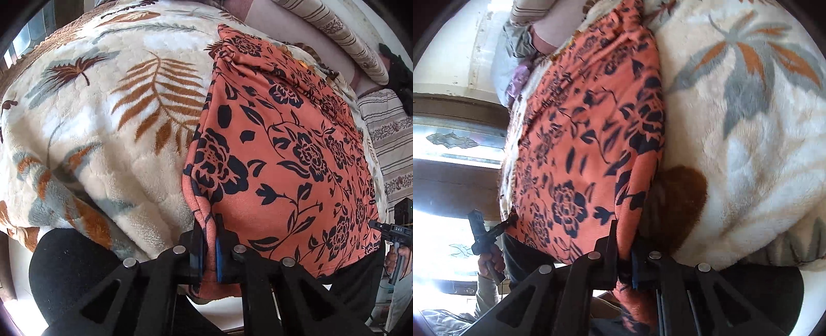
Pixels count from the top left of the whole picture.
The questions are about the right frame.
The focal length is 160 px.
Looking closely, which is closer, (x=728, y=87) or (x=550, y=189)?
(x=728, y=87)

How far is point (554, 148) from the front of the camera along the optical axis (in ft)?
0.783

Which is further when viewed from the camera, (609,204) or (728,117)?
(609,204)

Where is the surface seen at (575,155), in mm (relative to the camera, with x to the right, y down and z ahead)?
(-58, -33, 192)

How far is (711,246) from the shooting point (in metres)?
0.098

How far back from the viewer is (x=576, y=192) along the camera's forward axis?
0.591 feet

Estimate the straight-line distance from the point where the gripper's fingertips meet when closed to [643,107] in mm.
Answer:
104

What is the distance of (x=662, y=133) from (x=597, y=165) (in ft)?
0.248

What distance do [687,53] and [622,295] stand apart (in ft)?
0.722

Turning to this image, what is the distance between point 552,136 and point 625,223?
8.96 inches

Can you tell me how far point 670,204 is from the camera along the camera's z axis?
0.400 feet

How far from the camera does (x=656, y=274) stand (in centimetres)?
6.8

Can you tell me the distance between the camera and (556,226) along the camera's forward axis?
8.12 inches

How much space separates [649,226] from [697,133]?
84 millimetres

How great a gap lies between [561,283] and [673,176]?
0.354 feet

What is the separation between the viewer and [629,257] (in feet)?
0.287

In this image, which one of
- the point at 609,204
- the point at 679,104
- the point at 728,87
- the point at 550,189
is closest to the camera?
the point at 728,87

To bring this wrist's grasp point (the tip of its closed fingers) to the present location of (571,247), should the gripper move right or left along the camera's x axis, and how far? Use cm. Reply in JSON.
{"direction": "left", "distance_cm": 6.4}

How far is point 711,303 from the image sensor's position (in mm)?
43

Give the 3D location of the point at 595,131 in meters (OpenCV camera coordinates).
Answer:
(-0.031, -0.058, 0.174)

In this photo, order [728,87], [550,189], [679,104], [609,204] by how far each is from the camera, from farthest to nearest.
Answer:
[550,189] → [609,204] → [679,104] → [728,87]

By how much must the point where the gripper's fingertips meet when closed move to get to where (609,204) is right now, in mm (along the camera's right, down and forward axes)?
(-12, -16, 16)

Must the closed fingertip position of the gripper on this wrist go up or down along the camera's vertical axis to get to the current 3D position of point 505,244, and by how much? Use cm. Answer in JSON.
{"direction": "down", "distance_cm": 13.0}

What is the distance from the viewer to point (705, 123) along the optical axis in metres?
0.101

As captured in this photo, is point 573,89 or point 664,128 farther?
point 573,89

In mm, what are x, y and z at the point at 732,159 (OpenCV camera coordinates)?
(75, -16, 88)

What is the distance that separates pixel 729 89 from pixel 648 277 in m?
0.137
